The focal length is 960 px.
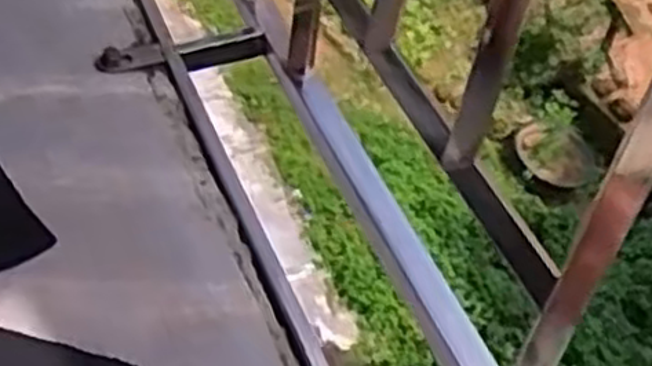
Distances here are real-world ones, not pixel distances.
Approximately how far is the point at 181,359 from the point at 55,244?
0.109 metres

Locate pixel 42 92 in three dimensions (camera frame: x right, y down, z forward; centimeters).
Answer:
(-20.1, -6.4, 66.9)

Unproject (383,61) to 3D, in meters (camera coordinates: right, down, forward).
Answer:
(0.035, -0.074, 0.588)

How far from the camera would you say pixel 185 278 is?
576 mm

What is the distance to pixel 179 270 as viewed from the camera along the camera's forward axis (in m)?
0.579

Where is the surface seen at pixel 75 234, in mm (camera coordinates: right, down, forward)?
(-154, 32, 585)

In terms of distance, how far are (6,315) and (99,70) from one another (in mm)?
222

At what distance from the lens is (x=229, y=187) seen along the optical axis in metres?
0.650

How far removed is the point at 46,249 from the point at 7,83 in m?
0.157

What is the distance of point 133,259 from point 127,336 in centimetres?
5.8

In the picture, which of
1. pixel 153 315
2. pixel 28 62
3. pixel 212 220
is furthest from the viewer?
pixel 28 62

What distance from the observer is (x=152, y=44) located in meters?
0.716

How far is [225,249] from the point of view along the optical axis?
1.961 ft

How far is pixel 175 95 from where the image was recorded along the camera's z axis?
2.274 ft

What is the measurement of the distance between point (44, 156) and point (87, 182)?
38 millimetres

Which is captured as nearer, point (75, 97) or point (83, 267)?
point (83, 267)

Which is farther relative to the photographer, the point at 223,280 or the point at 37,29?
the point at 37,29

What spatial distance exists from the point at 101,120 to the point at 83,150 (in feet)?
0.112

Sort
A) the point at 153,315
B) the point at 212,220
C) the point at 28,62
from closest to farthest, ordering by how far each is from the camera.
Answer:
1. the point at 153,315
2. the point at 212,220
3. the point at 28,62

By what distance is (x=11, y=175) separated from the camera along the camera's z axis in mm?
610

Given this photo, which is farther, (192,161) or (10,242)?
(192,161)

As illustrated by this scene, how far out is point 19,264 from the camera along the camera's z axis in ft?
1.844

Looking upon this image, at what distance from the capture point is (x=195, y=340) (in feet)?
1.796
